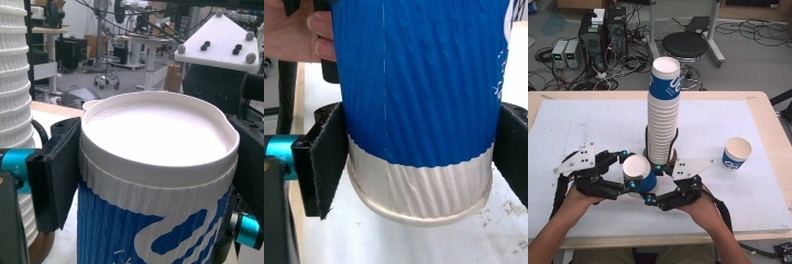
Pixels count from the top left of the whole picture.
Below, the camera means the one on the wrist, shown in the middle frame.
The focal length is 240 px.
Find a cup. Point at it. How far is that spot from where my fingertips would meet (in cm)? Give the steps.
Where the fingertips would meet: at (418, 149), depth ≈ 11.2 cm
Cup: at (419, 82), depth ≈ 7.2 cm
Forward = object depth - fingertip depth = 7.2 - 11.2 = -4.0 cm
Right of the fingertips ≈ -0.3 cm
Down from the fingertips ≈ -2.3 cm
Total distance = sqrt(forward^2 + right^2 + down^2) = sqrt((-4.0)^2 + (-0.3)^2 + (-2.3)^2) = 4.6 cm
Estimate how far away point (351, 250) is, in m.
0.181
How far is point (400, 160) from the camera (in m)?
0.083
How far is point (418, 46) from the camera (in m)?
0.068
